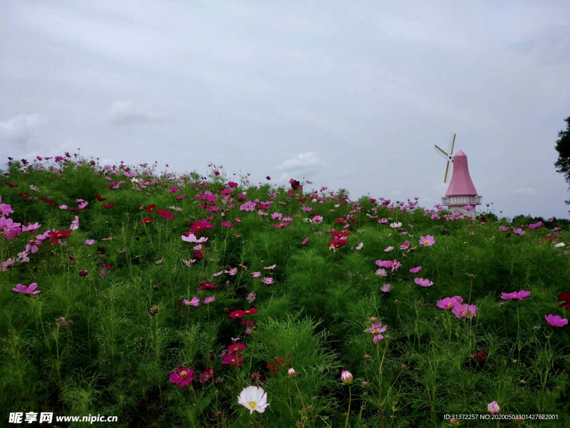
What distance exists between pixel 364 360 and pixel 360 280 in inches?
34.9

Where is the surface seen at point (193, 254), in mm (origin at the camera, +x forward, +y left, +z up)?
(3318, 833, -374)

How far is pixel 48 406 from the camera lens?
1585 mm

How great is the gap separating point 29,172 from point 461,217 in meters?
7.30

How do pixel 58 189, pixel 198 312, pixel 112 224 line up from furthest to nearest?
pixel 58 189 → pixel 112 224 → pixel 198 312

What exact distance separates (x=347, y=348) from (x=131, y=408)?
1179 millimetres

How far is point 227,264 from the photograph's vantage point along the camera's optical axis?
342cm

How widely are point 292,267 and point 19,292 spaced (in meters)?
1.87

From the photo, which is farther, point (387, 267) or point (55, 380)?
point (387, 267)

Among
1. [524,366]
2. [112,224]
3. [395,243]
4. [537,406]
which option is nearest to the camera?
[537,406]

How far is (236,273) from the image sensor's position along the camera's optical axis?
3.24m

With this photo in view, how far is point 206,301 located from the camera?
2270mm

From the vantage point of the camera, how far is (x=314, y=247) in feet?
11.1

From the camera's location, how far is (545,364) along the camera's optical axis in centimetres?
180

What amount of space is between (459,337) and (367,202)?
434 centimetres

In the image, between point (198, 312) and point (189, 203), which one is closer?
point (198, 312)

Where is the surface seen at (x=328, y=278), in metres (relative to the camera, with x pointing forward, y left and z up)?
(2.69, -0.32, -0.48)

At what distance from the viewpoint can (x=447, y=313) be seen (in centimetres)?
211

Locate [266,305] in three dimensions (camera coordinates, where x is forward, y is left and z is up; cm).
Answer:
(254, 13, -64)

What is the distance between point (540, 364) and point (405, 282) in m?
1.00

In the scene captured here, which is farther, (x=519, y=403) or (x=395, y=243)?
(x=395, y=243)

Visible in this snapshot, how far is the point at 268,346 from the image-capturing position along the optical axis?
178 cm

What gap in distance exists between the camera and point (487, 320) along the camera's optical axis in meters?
2.27
